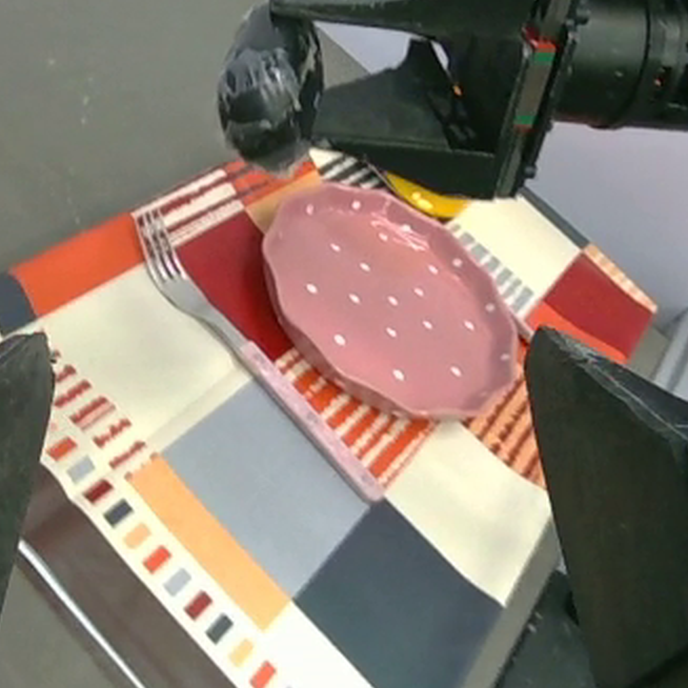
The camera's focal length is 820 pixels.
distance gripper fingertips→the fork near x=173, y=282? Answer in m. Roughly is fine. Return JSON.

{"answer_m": 0.36}

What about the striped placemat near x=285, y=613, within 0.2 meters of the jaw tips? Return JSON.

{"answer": false}

